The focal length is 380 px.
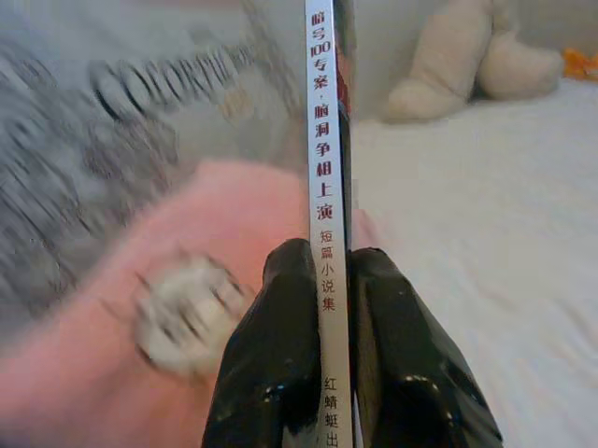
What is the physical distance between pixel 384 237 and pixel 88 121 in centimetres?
41.1

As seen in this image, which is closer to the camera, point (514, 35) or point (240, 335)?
point (240, 335)

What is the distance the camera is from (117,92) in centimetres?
40.1

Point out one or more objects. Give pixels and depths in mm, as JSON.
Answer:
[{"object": "book", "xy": [325, 159], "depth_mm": 91}]

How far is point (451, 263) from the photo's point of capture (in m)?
0.487

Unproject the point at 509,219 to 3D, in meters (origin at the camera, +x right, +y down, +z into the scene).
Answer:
(0.299, -0.008, 0.545)

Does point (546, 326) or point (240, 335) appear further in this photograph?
point (546, 326)

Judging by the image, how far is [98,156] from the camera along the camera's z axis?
1.151ft

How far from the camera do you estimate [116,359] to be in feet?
0.708

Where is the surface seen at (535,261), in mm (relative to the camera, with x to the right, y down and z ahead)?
(281, 44, 455)

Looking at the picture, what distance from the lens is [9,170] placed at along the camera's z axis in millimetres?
268

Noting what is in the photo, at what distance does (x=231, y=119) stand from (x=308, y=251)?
0.608 metres

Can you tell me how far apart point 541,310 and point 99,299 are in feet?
1.324

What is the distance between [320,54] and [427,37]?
109.7cm

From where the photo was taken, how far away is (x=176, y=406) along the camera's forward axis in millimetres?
212

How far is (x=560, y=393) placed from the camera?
12.06 inches

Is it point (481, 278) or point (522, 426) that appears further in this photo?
point (481, 278)

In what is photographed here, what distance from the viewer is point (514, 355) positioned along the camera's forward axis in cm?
34.5
